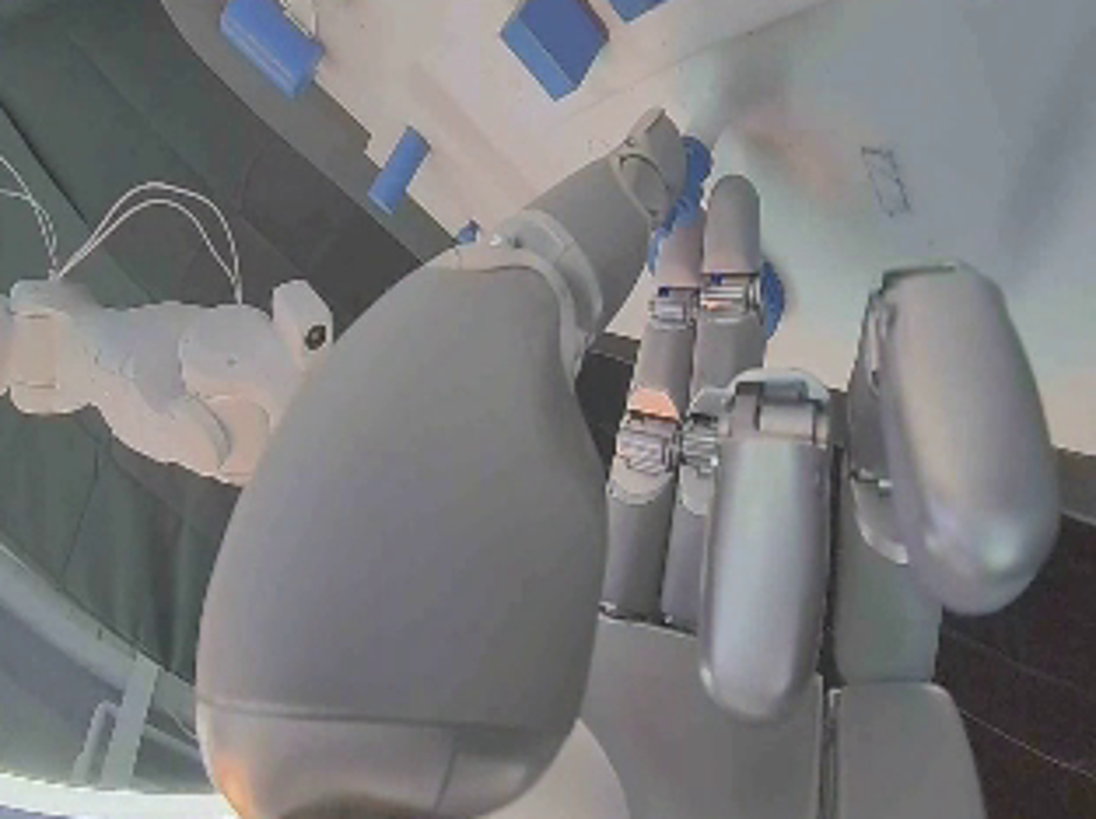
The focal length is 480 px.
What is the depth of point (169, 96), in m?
0.894
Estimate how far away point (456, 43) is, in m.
0.160
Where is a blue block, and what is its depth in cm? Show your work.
Pixel: (555, 33)
Endpoints: (523, 1), (590, 68)
Size in pixels = sqrt((590 - 523)^2 + (68 - 1)^2) = 95 px
Real size: about 2.1 cm
Distance from the camera = focal length * real size / size in pixels = 480 * 2.1 / 95 = 10.6 cm
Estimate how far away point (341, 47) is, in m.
0.225
